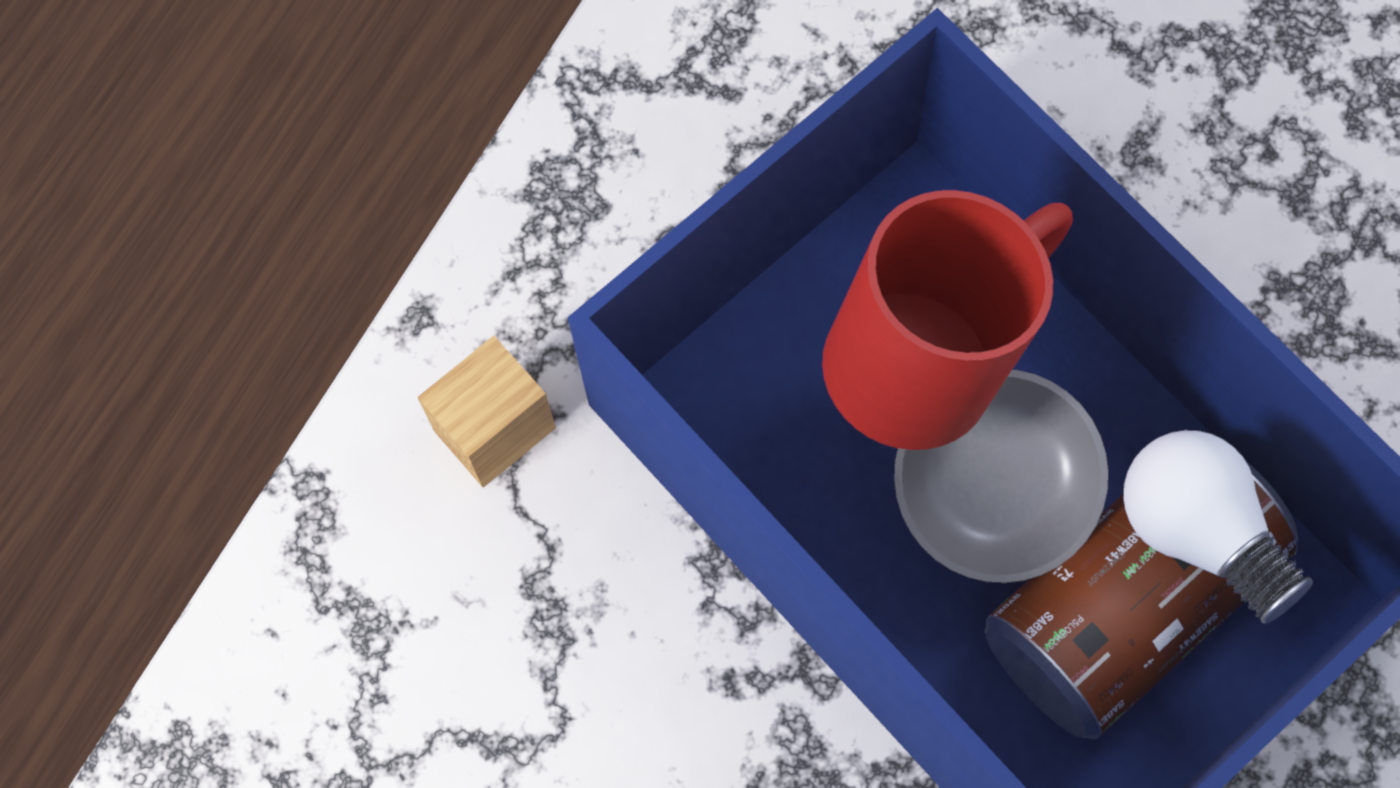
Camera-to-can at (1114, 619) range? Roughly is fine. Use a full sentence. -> Along the camera's viewing axis, the can at (1114, 619) is 0.90m out.
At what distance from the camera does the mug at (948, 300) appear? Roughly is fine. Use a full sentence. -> The distance between the lens and the mug at (948, 300) is 0.93m.
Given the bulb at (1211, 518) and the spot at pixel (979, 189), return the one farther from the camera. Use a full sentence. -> Of the bulb at (1211, 518) and the spot at pixel (979, 189), the one sitting further away is the spot at pixel (979, 189).
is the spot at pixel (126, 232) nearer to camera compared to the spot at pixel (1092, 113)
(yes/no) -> No
